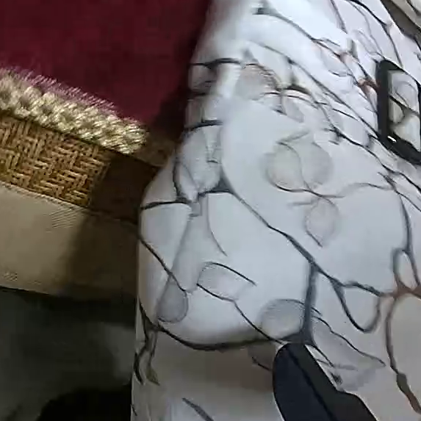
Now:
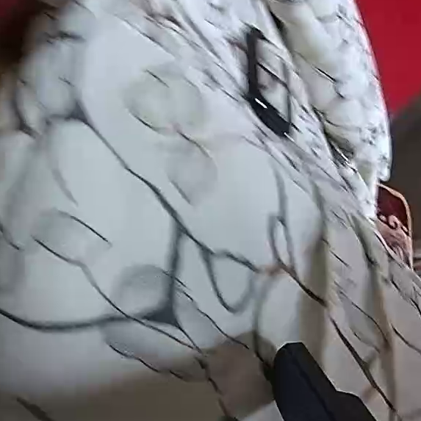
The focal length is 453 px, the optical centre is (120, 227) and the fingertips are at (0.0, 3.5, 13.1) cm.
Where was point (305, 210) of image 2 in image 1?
out of view
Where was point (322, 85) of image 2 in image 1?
out of view
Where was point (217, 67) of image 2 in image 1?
[345, 117]
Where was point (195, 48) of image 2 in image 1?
[321, 107]
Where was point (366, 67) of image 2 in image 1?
out of view
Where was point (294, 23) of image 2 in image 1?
out of view
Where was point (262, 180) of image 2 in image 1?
[386, 219]
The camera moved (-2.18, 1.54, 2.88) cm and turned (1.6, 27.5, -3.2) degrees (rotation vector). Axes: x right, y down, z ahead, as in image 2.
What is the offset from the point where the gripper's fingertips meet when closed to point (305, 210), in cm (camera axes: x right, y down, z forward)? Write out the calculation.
Same point in image 1: out of view, so can't triangulate
Depth by eye ≈ 12.4 cm
Right of the camera ≈ 5.4 cm
Down from the camera ≈ -0.5 cm
Offset = (right, down, depth) - fingertips = (5.4, -0.5, 12.4) - (0.0, 3.5, 13.1) = (5.4, -4.0, -0.7) cm
Between the fingers? no
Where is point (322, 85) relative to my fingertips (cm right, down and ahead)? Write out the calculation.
Same point in image 1: out of view, so can't triangulate
Depth by eye ≈ 22.5 cm
Right of the camera ≈ 11.2 cm
Down from the camera ≈ -7.9 cm
Offset = (right, down, depth) - fingertips = (11.2, -7.9, 22.5) - (0.0, 3.5, 13.1) = (11.2, -11.4, 9.4) cm
Between the fingers? no
